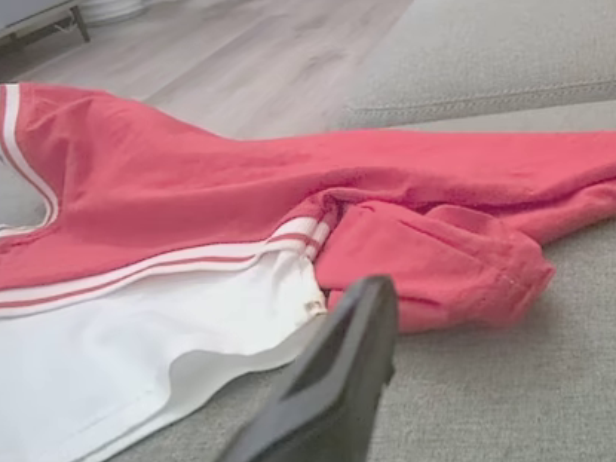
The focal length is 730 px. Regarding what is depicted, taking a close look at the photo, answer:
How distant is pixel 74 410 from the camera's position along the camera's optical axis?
11.39 inches

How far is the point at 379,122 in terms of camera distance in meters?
0.668

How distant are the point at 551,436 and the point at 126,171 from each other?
260 mm

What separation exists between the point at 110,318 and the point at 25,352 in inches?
1.32

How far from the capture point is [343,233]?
0.988 feet

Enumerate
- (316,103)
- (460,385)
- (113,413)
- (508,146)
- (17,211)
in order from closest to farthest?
(460,385) → (113,413) → (508,146) → (17,211) → (316,103)

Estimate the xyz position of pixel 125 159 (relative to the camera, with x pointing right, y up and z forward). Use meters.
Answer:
(-0.086, 0.035, 0.402)

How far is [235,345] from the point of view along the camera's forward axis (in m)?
0.284

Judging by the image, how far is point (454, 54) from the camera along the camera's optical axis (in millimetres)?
678

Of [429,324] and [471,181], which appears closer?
[429,324]

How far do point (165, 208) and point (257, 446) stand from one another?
291 mm

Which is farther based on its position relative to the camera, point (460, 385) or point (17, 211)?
point (17, 211)

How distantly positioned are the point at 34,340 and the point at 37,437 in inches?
2.56

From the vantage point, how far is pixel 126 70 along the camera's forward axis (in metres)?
2.629

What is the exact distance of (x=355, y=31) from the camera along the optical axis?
245.1 centimetres

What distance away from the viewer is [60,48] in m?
3.275

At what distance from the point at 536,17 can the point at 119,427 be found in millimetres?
568

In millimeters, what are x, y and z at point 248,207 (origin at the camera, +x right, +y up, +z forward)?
(-24, 10, 342)

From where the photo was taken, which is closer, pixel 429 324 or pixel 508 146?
pixel 429 324

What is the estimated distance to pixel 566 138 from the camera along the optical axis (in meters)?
0.347

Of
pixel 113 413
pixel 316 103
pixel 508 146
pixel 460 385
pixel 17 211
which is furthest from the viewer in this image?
pixel 316 103

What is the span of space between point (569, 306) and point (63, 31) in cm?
358.5

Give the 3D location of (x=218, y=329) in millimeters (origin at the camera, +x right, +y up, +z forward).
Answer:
(-32, -37, 297)
